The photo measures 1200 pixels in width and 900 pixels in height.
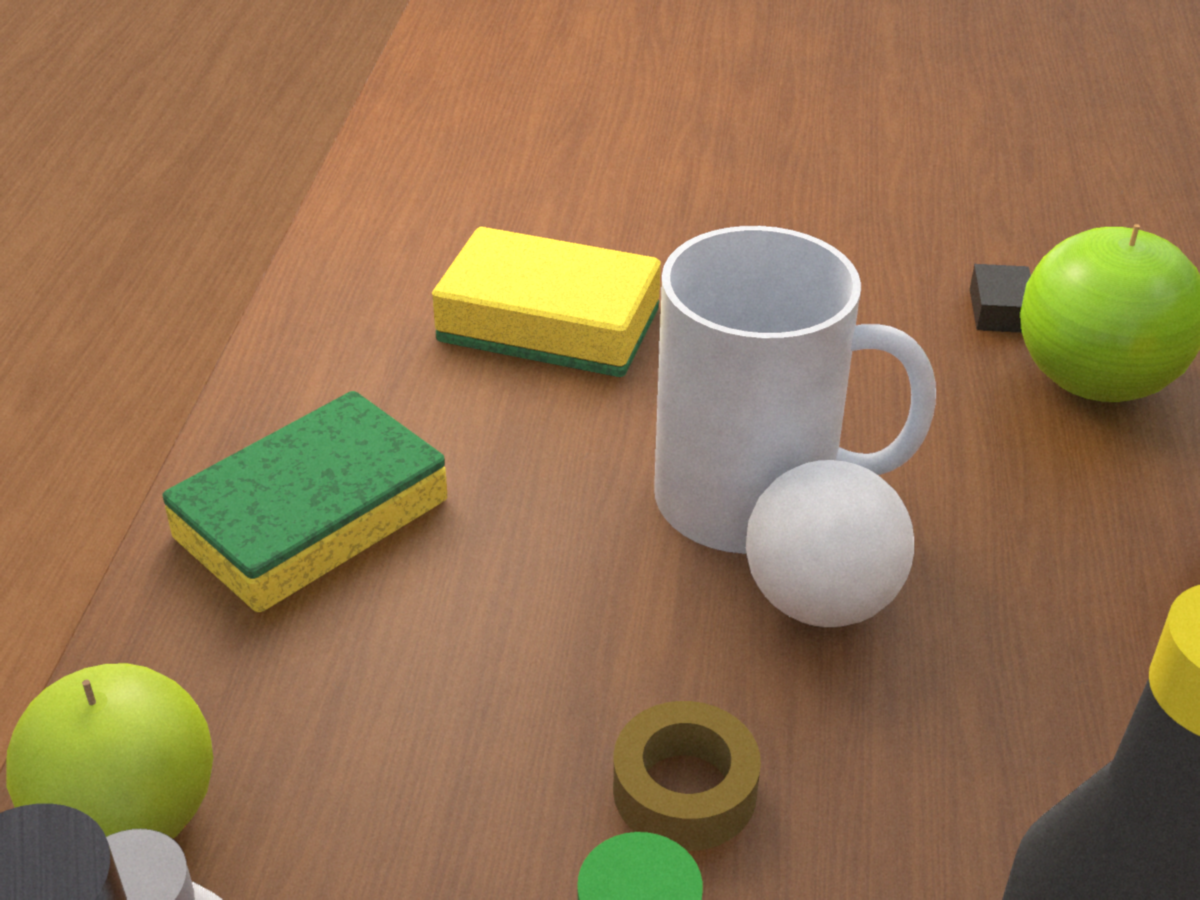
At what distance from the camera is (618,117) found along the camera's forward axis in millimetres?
956

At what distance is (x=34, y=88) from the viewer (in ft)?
7.837

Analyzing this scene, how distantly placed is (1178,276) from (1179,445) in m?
0.080

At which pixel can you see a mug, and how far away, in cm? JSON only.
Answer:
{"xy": [762, 382], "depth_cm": 60.2}

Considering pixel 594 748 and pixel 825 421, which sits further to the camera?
pixel 825 421

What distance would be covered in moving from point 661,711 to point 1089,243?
12.32 inches

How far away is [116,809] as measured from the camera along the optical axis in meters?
0.505

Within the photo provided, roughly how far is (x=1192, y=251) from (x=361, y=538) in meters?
0.488

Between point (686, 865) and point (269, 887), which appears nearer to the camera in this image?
point (686, 865)

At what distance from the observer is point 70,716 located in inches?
20.15

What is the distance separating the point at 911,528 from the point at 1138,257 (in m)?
0.192

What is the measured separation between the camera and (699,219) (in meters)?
0.866

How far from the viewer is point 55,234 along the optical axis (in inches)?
81.57

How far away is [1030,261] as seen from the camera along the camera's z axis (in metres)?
0.835

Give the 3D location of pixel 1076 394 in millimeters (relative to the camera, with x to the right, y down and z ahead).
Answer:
(227, -26, 733)

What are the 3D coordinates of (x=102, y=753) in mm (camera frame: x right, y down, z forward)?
(-163, 99, 505)

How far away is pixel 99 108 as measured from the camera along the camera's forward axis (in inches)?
92.15

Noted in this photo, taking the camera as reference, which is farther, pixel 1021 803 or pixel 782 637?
pixel 782 637
